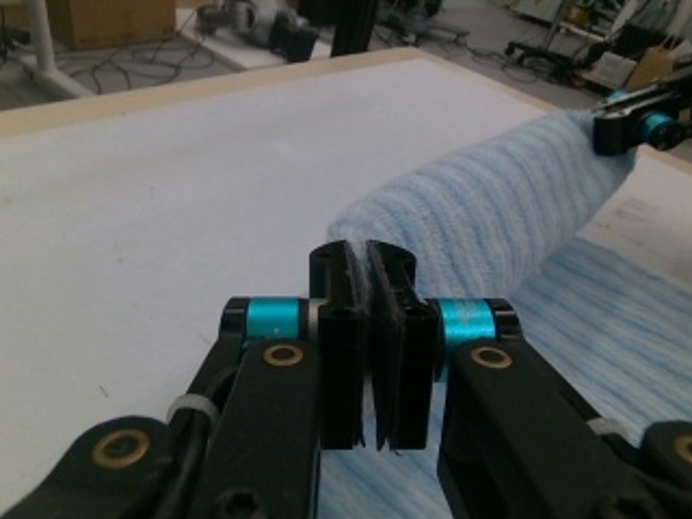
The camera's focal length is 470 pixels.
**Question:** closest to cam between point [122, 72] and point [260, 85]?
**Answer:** Point [260, 85] is closest.

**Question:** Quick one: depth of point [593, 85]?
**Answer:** 320.1 centimeters.

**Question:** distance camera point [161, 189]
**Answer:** Depth: 26.3 centimeters.

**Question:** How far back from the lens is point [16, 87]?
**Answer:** Around 159.2 centimeters.

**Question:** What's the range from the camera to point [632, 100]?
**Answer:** About 26.2 centimeters from the camera.

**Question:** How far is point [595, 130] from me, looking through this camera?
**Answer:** Depth: 25.5 centimeters.

